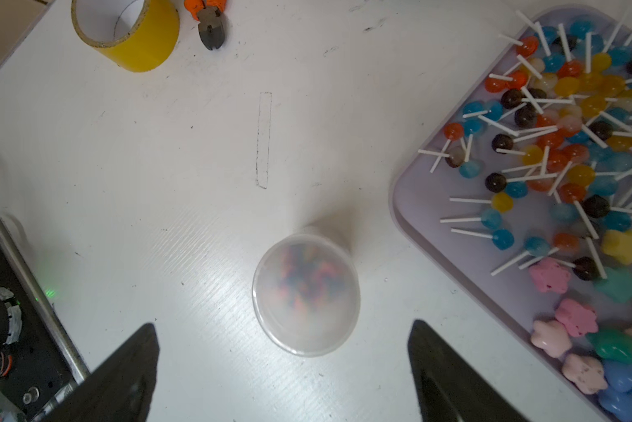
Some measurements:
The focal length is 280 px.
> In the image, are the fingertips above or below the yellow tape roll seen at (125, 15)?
below
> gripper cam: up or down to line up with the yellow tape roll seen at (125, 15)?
up
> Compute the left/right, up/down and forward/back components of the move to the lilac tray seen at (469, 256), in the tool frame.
right by 15.5 cm; down by 6.3 cm; forward by 11.5 cm
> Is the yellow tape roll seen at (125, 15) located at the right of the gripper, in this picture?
no
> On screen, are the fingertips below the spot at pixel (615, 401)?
no
